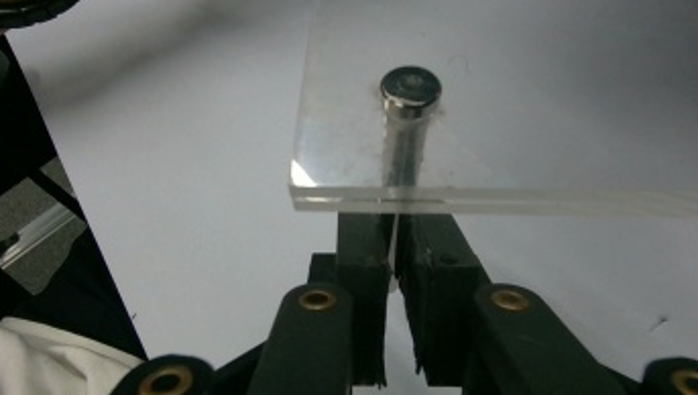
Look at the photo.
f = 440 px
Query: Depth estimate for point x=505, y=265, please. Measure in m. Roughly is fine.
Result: 0.14 metres.
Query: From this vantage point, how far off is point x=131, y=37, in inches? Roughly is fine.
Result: 12 inches.
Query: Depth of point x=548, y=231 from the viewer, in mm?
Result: 138 millimetres.
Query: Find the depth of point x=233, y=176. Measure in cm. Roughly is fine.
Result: 19 centimetres.
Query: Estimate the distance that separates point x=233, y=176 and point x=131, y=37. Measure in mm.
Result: 176 millimetres.
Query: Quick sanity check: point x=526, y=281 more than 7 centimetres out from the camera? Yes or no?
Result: Yes.
